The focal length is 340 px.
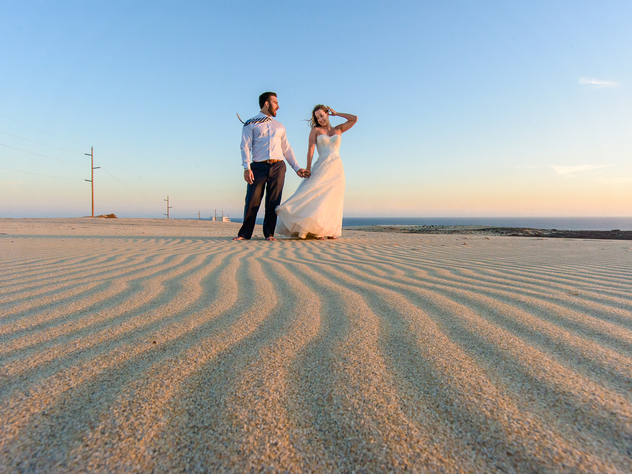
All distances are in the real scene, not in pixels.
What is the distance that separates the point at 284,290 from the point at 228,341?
685 mm

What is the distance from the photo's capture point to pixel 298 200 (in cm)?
485

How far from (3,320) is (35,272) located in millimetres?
1019

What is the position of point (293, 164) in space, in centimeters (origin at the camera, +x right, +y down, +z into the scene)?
(-32, -106, 494)

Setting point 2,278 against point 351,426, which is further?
point 2,278

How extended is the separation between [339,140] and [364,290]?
13.3 ft

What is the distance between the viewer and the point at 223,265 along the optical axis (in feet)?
7.92

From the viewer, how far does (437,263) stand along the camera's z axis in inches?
105

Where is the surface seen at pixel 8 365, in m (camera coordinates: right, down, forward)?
(-0.77, 0.32, 0.86)

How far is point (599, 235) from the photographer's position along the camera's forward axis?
24.6 ft

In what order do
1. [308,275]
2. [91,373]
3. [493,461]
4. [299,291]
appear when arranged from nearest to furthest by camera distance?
[493,461] → [91,373] → [299,291] → [308,275]

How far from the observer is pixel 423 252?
351cm

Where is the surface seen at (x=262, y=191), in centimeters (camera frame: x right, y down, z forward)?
(-75, -65, 484)

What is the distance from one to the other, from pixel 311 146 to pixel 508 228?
8.05 meters

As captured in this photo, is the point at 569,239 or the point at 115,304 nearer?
the point at 115,304

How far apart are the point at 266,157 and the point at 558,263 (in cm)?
349

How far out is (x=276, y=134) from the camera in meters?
4.65

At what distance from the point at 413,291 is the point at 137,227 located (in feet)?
26.6

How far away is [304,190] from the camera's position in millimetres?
4962

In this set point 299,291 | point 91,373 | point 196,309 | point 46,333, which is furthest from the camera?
point 299,291

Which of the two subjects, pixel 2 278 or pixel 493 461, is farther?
pixel 2 278

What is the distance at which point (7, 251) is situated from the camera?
2.99 metres

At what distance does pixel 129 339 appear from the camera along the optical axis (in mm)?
1052
